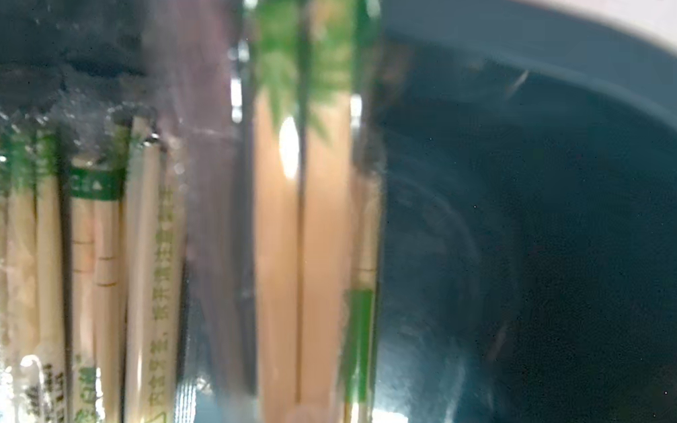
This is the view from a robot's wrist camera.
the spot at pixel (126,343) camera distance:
4.0 in
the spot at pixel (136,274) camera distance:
3.8 in
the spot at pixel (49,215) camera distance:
3.6 in
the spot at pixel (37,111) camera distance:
3.4 in
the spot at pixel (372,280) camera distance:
3.9 in
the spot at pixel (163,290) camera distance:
3.9 in
